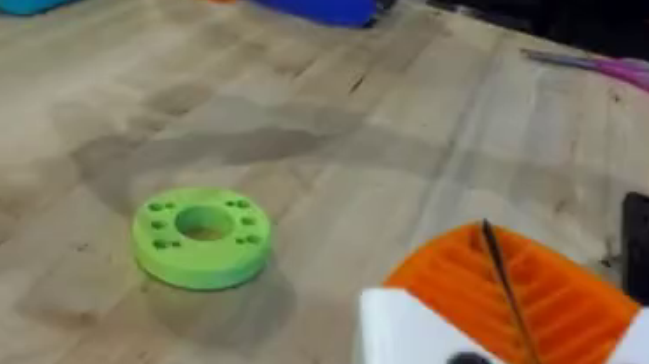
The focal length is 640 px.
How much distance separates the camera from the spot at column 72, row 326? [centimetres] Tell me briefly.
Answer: The spot at column 72, row 326 has a depth from the camera of 34.8 centimetres.
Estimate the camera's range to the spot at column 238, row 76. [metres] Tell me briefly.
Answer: Looking through the camera, the spot at column 238, row 76 is about 0.649 metres away.
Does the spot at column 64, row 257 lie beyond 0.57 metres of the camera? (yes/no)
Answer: no
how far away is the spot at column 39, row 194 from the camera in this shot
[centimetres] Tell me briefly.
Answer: The spot at column 39, row 194 appears at a camera distance of 44.1 centimetres.
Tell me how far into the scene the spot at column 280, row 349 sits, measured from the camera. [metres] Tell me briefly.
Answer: The depth of the spot at column 280, row 349 is 0.359 metres.
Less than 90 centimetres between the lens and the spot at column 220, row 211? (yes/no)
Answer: yes
